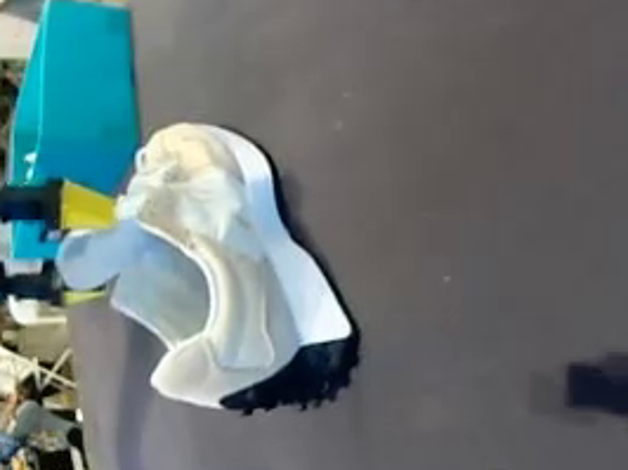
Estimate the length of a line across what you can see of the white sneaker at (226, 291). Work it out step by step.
Physical size ≈ 20.9 cm
Endpoints: (133, 181), (316, 397)
Size in pixels = √((316 - 133)² + (397 - 181)²) = 283 px
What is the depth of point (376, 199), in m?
0.300
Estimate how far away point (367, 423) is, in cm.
31.7
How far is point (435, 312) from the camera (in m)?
0.271
